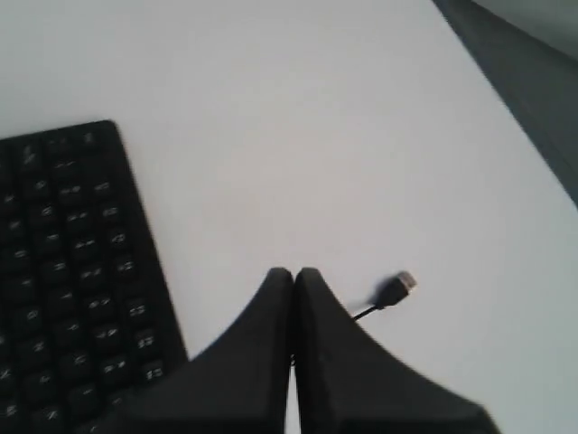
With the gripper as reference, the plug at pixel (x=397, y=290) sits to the right.
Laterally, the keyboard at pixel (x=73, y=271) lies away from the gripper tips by thirteen centimetres left.
